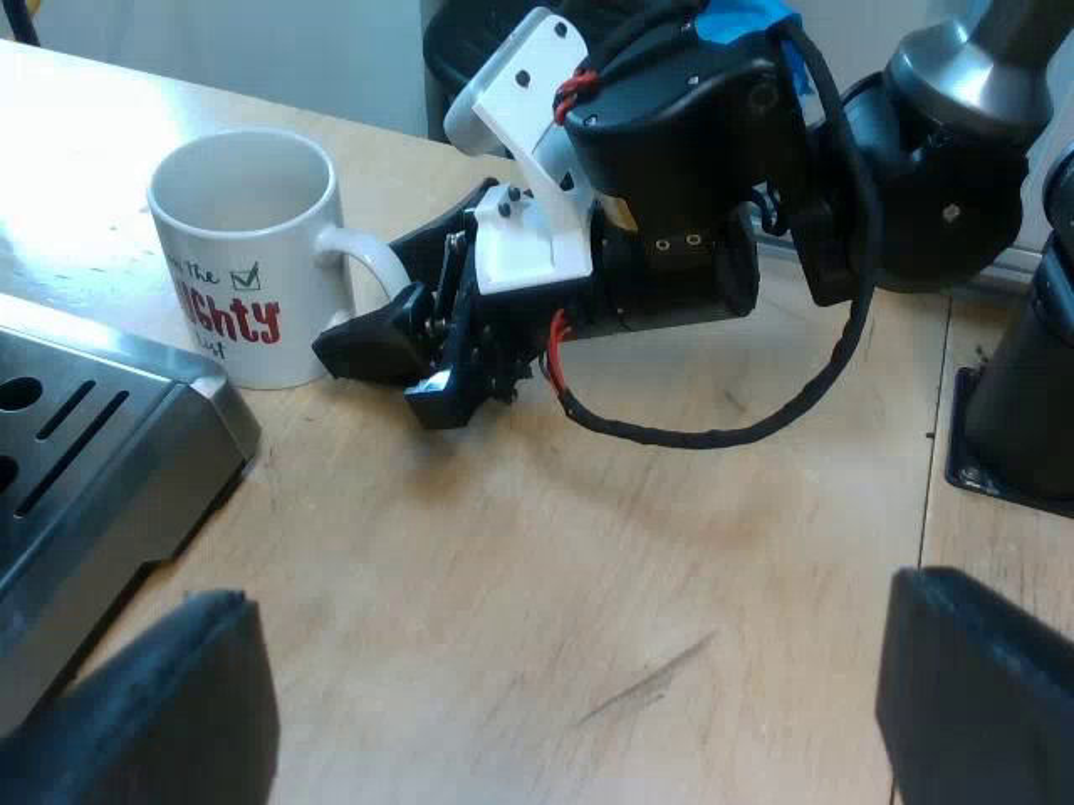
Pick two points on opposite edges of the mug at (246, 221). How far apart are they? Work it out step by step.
Real span ≈ 12.1 cm
Endpoints: (236, 126), (265, 388)
Span in the image = √((265 − 236)² + (388 − 126)²) = 264 px
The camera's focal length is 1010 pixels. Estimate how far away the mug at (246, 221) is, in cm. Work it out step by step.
Distance = focal length × real span / span in the image = 1010 × 12.1 / 264 = 46.3 cm
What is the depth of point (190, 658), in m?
0.097
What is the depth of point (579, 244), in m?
0.375
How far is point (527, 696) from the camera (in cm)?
39.0
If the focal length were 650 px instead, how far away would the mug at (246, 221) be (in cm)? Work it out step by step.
Distance = focal length × real span / span in the image = 650 × 12.1 / 264 = 29.8 cm
